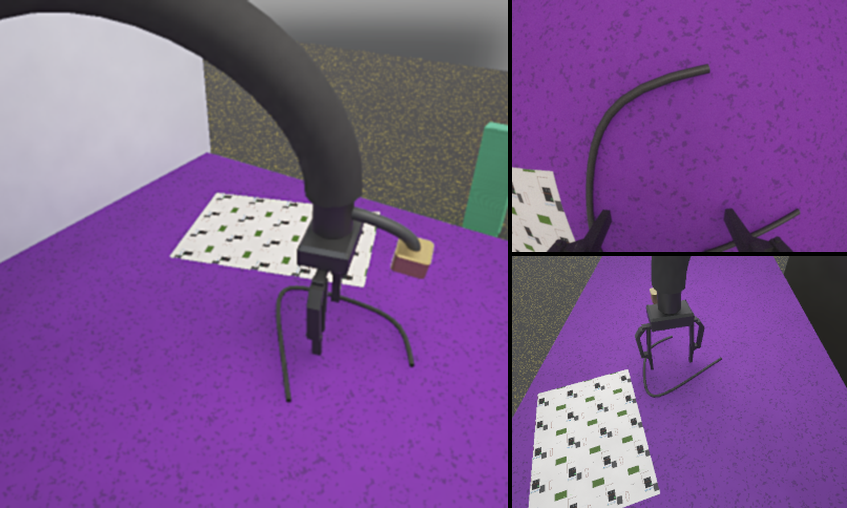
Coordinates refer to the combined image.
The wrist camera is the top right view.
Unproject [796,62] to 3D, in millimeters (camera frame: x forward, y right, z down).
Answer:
(121, 95, -51)

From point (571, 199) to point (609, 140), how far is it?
7.2 centimetres

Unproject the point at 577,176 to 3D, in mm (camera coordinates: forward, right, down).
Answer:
(132, -85, 42)

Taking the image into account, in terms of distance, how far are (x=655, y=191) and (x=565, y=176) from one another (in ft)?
0.263

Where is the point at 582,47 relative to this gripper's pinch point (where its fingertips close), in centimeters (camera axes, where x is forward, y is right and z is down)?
(-0.8, -6.6, -13.1)

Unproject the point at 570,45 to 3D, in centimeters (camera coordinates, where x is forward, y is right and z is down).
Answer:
(11.8, -8.6, -6.5)

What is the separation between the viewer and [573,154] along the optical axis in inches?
5.11

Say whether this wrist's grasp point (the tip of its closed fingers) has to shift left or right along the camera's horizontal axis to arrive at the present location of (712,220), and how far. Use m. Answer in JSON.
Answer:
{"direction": "right", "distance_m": 0.037}

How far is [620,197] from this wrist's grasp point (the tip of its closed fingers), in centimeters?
4.1

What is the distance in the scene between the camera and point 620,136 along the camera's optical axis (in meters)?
0.128

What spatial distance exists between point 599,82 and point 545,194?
122mm

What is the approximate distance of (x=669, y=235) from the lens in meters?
0.140

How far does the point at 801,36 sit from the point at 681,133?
13.0 centimetres

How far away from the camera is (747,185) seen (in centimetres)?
13.4

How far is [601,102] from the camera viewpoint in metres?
0.125

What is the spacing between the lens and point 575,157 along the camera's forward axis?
13.0 centimetres

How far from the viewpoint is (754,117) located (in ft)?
0.416

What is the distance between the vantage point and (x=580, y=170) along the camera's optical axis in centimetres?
13.2

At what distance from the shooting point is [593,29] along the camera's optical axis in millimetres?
117

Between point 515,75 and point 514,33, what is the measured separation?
0.153ft
